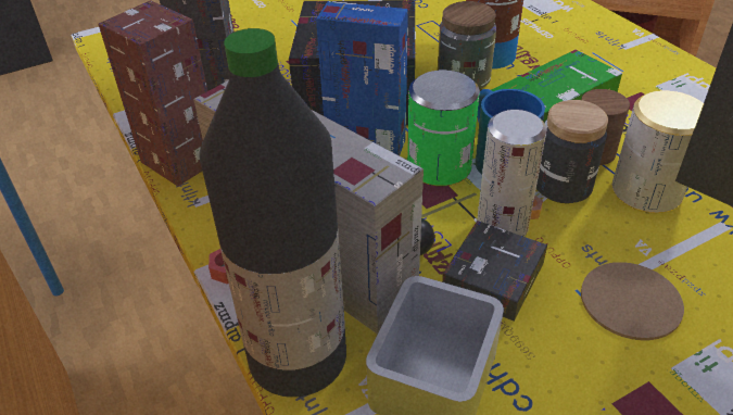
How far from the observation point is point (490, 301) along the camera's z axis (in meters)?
0.583

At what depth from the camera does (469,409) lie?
52.6 cm

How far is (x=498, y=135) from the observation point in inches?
24.79

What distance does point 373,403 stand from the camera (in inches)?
22.26

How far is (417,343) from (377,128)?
10.87 inches

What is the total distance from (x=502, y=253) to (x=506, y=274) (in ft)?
0.087

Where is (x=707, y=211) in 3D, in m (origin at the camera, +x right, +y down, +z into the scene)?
(0.362, 0.004, 0.741)

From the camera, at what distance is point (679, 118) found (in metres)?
0.679

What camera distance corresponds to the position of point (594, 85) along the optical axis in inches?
34.05

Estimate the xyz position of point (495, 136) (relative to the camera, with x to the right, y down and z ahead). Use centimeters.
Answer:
(11.7, -6.5, 63.1)

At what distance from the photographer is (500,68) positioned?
3.152ft

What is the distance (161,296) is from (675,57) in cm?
122.0

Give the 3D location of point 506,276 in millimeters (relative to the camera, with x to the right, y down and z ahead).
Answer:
(130, 64, 643)

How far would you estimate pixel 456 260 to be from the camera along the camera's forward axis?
0.659m

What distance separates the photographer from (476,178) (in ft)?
2.591
